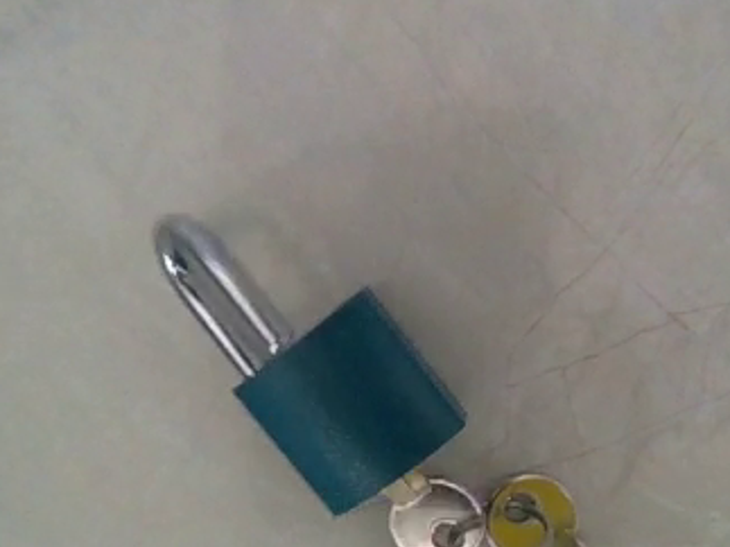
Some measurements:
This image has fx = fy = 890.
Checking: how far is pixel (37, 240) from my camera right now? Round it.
Approx. 5 in

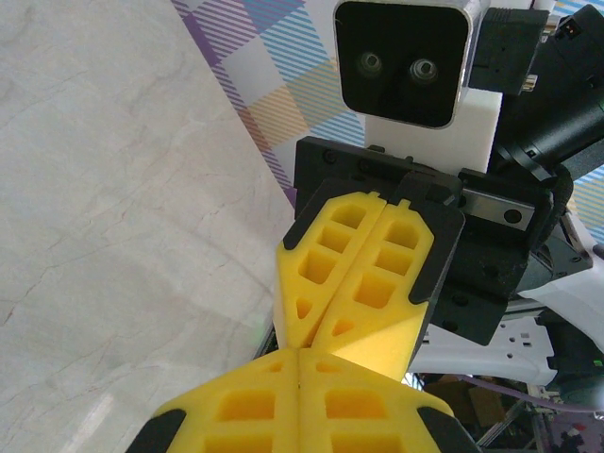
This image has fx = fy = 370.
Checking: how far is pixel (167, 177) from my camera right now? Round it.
Approx. 18 in

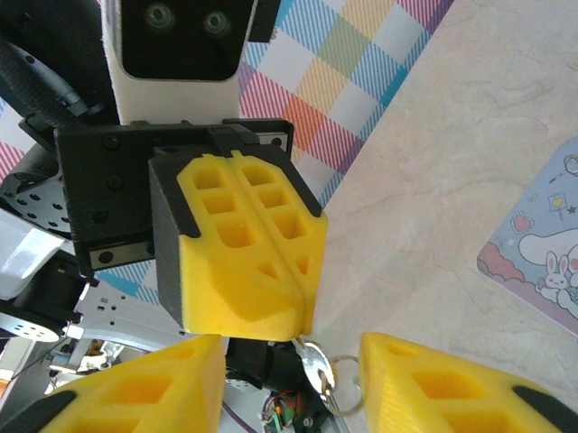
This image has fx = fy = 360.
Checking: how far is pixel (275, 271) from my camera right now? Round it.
Approx. 4 in

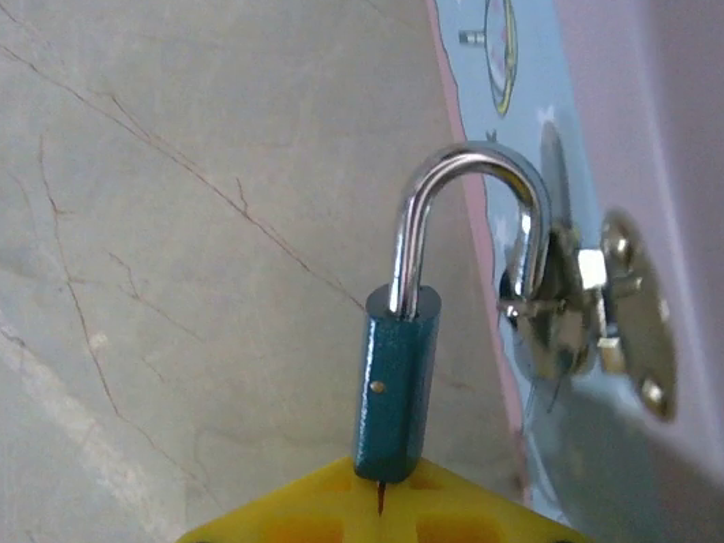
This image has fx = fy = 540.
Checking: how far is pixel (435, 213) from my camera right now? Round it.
Approx. 5 in

